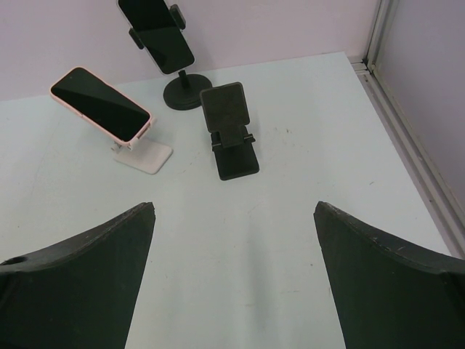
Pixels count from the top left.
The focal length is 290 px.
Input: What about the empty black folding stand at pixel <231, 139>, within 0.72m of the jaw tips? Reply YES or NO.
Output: YES
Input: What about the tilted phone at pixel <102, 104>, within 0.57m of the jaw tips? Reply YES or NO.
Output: YES
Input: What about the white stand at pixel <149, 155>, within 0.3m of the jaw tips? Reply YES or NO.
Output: NO
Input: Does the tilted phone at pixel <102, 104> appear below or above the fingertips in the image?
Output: above
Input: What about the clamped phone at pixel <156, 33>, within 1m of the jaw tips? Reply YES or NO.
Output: YES
